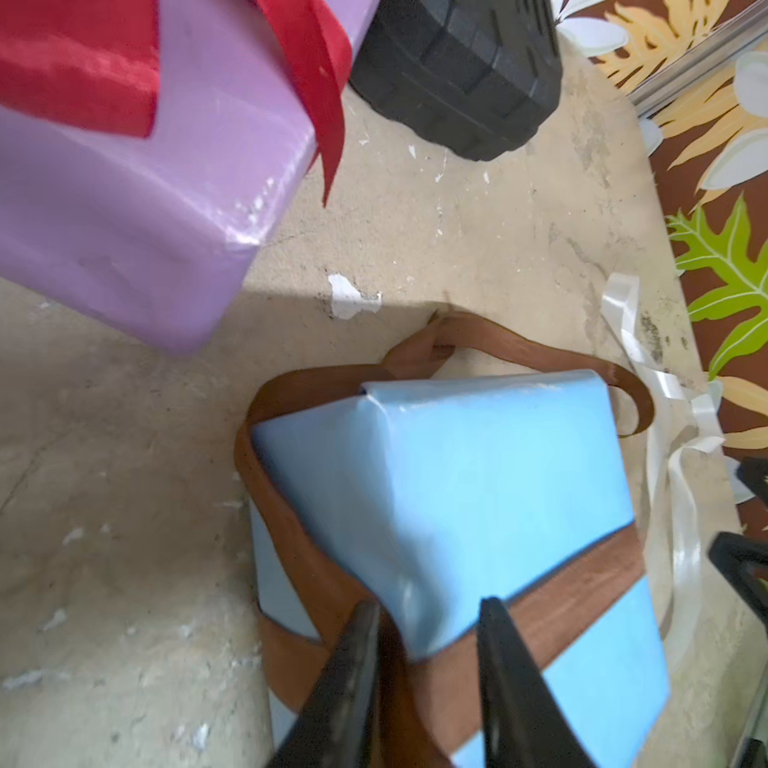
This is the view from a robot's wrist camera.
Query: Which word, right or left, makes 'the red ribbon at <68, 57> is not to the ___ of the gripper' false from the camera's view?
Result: Left.
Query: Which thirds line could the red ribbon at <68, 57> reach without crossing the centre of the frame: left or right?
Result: Left.
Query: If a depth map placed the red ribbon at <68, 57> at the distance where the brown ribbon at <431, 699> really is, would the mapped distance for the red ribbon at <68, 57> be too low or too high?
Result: Too high.
